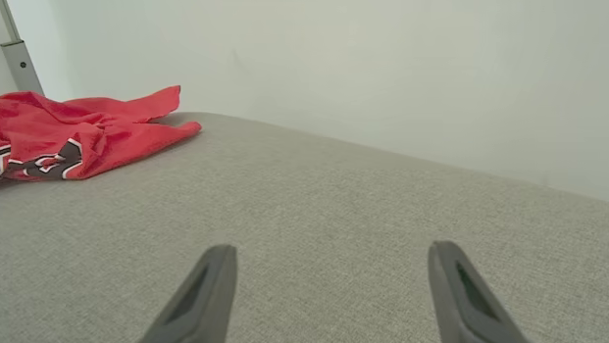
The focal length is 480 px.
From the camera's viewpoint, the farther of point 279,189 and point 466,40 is point 466,40.
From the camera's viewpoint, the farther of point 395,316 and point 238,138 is point 238,138.
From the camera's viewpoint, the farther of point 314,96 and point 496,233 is point 314,96.
